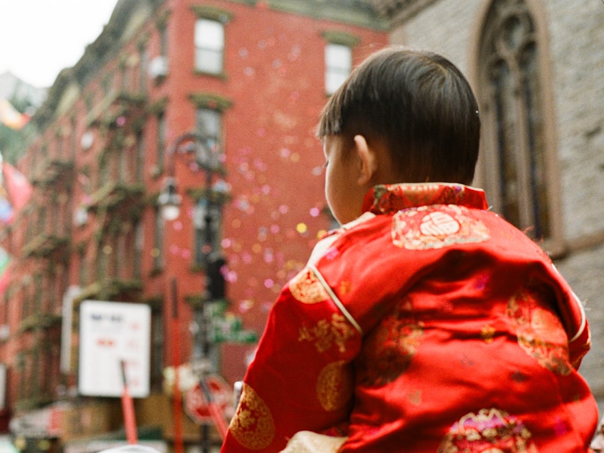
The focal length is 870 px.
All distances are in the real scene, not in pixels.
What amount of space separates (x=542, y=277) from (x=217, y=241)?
2442 cm

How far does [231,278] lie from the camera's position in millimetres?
25825

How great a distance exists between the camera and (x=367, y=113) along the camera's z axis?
6.14ft

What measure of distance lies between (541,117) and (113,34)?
22553 mm

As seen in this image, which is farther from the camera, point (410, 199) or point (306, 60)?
point (306, 60)

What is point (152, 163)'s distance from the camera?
2824 centimetres

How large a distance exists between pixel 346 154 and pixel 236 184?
2497 cm

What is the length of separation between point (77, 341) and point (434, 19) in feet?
73.6

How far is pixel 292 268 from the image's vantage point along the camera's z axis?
26217 mm

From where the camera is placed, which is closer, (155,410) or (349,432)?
(349,432)

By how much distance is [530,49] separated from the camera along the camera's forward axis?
44.1 feet

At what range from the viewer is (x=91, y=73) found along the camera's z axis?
3480 cm

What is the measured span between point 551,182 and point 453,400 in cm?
1138

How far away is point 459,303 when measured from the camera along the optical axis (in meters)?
1.68

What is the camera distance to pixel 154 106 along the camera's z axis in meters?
27.9

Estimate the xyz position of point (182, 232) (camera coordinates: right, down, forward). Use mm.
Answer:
(-3561, 184, 26030)

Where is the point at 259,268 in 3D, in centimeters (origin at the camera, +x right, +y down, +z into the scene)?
(-127, 128, 2635)

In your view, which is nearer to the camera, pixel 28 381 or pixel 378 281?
pixel 378 281

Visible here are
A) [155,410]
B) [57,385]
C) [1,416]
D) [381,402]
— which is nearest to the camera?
[381,402]

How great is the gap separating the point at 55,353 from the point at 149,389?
11.6 meters

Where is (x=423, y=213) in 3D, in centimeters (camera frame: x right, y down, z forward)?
(25, -3, 180)

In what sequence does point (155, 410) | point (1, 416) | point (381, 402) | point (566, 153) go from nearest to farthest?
1. point (381, 402)
2. point (566, 153)
3. point (155, 410)
4. point (1, 416)

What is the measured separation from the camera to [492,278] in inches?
67.1
